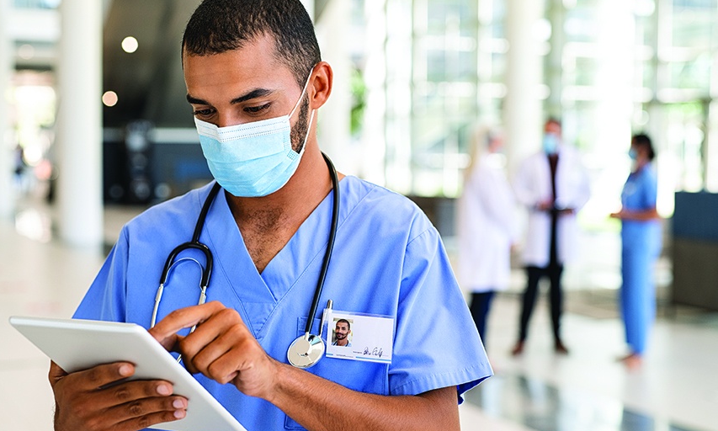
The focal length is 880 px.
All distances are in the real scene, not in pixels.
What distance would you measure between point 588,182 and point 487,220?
43.5 inches

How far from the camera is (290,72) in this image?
1.40 m

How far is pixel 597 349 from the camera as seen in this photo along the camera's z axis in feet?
21.4

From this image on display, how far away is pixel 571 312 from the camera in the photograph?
8086 mm

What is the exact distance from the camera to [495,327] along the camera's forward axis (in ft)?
23.8

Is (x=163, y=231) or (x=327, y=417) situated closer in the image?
(x=327, y=417)

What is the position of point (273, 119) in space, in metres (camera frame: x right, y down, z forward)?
(-0.14, -0.15, 1.41)

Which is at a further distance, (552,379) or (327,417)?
(552,379)

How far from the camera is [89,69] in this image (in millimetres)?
12156

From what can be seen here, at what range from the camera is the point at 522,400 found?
508 cm

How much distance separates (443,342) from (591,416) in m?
3.68

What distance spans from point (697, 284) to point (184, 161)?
1408 centimetres

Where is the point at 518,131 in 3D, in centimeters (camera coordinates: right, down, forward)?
(231, -121, 1283)

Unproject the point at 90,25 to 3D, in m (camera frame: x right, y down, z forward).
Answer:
(-3.69, -2.61, 12.10)

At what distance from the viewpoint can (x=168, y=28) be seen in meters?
15.6

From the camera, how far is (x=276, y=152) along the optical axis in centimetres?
144

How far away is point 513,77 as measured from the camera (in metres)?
12.8

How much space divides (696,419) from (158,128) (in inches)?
672

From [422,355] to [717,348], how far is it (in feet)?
19.5

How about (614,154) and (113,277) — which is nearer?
(113,277)

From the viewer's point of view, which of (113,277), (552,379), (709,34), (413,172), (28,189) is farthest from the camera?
(28,189)

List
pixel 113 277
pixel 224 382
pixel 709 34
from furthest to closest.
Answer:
pixel 709 34 > pixel 113 277 > pixel 224 382

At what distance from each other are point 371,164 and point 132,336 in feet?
61.6
